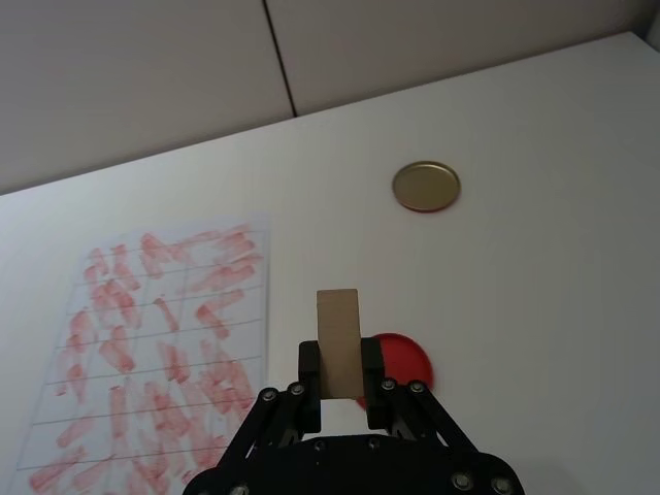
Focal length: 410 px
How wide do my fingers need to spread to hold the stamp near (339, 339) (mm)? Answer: Approx. 17 mm.
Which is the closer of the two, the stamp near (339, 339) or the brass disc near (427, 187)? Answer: The stamp.
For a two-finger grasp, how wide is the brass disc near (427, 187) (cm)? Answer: Approx. 6.7 cm.
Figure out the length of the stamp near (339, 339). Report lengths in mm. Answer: Approx. 44 mm.
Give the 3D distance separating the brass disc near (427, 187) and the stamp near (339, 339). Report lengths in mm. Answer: Approx. 271 mm.
